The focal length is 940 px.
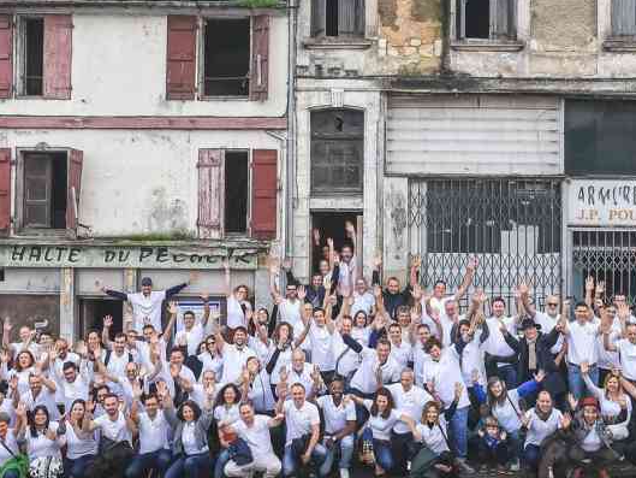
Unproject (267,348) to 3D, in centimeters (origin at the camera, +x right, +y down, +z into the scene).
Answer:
(-75, 163, 1402)

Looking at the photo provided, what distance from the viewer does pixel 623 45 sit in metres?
18.6

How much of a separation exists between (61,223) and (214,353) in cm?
686

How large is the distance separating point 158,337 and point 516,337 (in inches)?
208

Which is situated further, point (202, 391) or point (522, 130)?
point (522, 130)

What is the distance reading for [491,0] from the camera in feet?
62.2

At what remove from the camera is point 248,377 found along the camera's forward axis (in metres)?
13.0

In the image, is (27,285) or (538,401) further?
(27,285)

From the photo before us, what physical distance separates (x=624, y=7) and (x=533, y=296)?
606 centimetres

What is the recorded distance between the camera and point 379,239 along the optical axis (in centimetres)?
1867

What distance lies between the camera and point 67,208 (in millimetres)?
18647

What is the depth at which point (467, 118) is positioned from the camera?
18.9 meters

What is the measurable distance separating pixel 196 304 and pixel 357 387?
594 cm

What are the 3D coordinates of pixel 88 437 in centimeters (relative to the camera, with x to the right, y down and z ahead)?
(-305, 263, 1250)

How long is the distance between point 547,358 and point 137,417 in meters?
5.91

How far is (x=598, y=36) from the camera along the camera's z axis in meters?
18.7

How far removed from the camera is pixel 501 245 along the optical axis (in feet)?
61.4

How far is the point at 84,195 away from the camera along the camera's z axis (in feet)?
61.6

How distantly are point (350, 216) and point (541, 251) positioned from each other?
3849 millimetres

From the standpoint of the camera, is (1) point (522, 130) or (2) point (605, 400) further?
(1) point (522, 130)

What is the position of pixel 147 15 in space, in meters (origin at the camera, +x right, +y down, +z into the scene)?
(-3.39, -4.44, 18.70)
